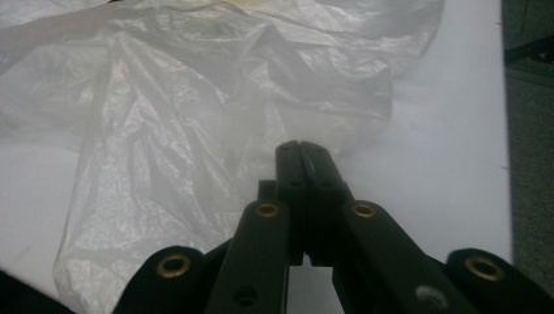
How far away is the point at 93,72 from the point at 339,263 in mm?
180

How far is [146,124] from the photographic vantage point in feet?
0.49

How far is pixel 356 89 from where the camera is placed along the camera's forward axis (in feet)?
0.54

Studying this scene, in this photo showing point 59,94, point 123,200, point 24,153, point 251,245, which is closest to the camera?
point 251,245

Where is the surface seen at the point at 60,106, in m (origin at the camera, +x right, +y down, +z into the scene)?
(-0.123, -0.028, 0.160)

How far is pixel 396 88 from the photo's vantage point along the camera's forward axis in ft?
0.55

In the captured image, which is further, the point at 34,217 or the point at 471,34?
the point at 471,34

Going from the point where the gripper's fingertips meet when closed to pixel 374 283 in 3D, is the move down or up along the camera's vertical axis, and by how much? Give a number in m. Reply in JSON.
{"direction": "down", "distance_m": 0.017}

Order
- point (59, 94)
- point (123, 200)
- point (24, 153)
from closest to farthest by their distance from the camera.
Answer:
point (123, 200) → point (24, 153) → point (59, 94)

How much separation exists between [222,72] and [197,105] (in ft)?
0.09

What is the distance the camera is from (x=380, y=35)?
18.9 centimetres

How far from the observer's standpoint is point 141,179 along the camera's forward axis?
12.8 centimetres

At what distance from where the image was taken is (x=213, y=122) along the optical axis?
150mm

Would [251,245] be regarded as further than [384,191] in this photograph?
No

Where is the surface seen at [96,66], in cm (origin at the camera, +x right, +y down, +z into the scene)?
(-11.2, -5.6, 17.5)

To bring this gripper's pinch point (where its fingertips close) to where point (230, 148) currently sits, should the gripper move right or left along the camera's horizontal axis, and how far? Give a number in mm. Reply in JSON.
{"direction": "left", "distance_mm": 31}

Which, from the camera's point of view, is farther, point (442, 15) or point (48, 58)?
point (442, 15)

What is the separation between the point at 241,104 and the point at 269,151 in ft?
0.12

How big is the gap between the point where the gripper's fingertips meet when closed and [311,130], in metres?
0.04

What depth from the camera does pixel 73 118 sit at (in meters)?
0.15

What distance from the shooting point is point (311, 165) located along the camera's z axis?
0.298 feet

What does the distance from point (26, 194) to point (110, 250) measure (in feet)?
0.25

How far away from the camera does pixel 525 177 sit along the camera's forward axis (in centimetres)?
92.5

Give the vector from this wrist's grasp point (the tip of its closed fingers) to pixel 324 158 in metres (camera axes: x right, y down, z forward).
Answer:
(0.007, -0.006, -0.017)

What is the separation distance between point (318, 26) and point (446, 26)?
94 mm

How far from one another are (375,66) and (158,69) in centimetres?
13.2

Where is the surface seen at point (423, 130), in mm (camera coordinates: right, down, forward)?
(80, -14, 154)
